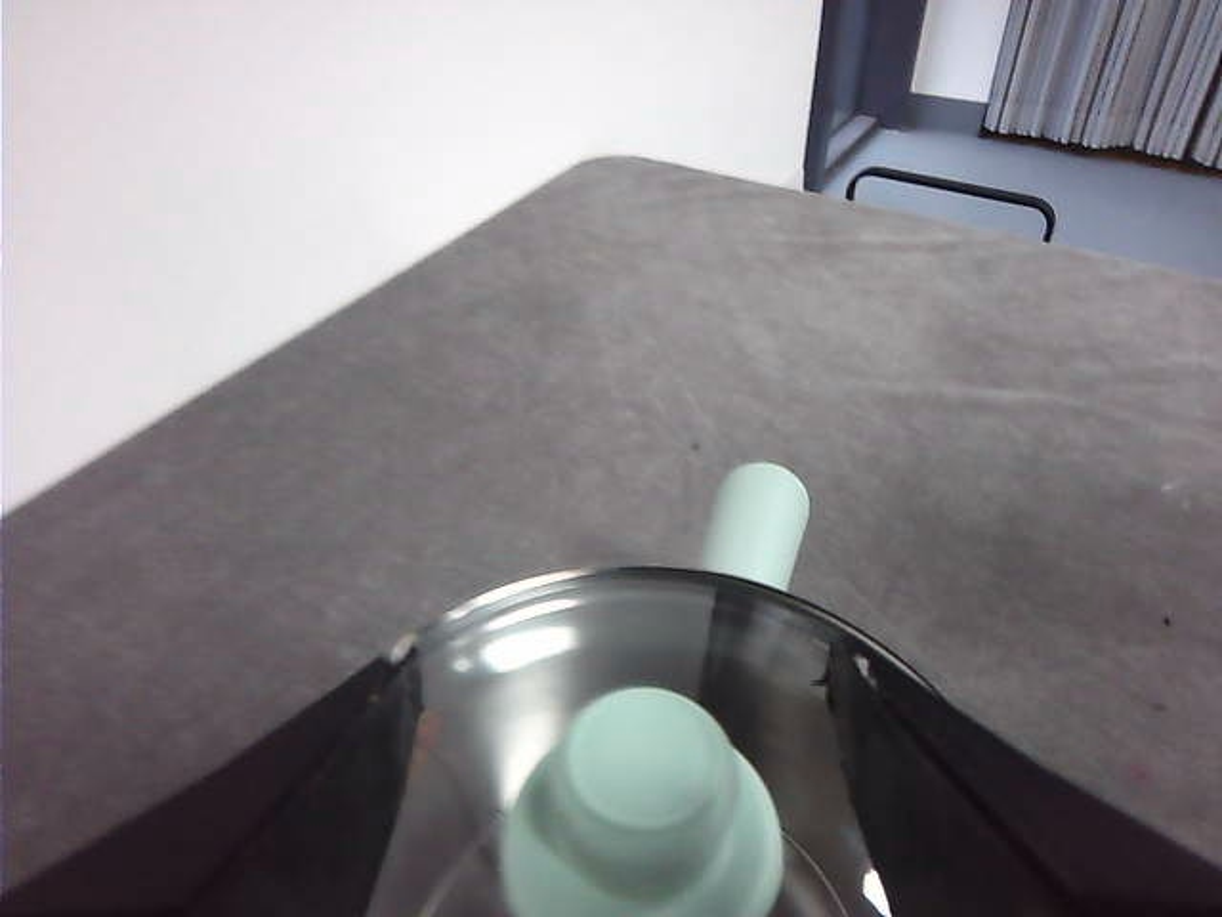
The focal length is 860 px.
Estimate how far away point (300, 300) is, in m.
0.58
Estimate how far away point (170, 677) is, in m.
0.38
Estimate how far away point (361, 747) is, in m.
0.10
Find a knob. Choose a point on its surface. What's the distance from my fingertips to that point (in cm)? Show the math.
Where the fingertips would meet: at (632, 667), depth ~ 12.3 cm
Knob: at (644, 797), depth ~ 14.1 cm
Ahead = object depth - fingertip depth = 14.1 - 12.3 = 1.8 cm
Right of the fingertips ~ 0.2 cm
Down from the fingertips ~ 2.5 cm
Distance = sqrt(ahead**2 + right**2 + down**2) = sqrt(1.8**2 + 0.2**2 + 2.5**2) = 3.1 cm
